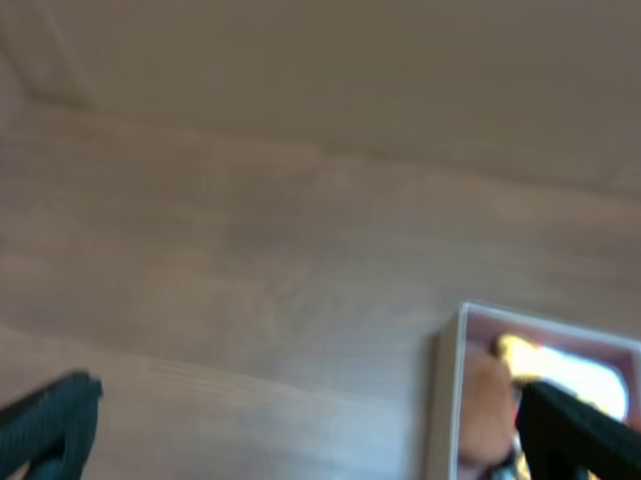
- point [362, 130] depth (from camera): 65.2 cm
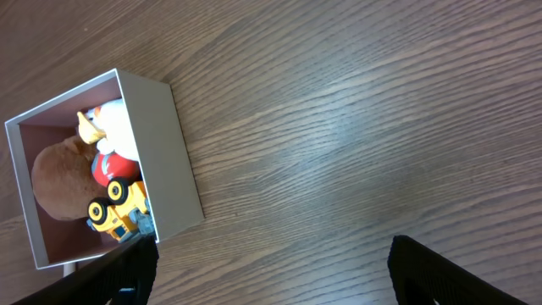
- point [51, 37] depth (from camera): 45.0 cm
